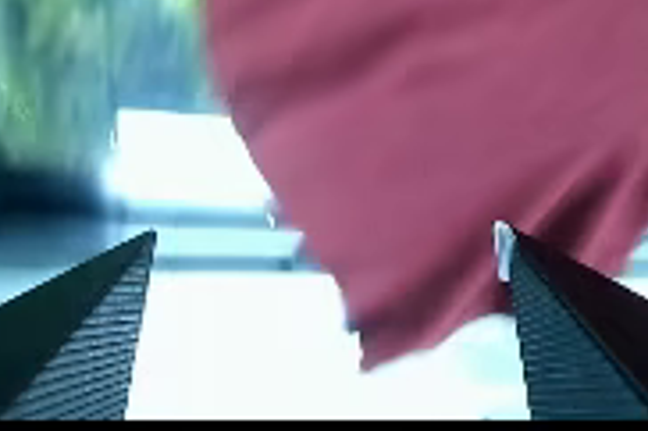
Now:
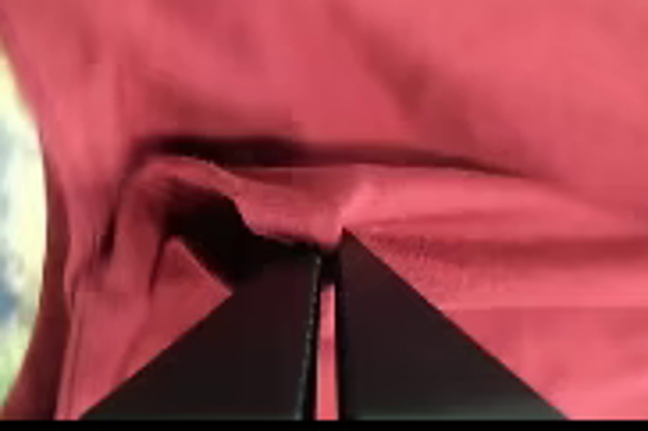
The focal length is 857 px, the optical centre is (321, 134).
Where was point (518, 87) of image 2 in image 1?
out of view
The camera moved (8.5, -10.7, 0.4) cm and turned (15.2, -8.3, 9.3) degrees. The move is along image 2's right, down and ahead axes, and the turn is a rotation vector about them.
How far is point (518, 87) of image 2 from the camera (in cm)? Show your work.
Match in image 1: out of view, so can't triangulate
Depth ~ 20.7 cm
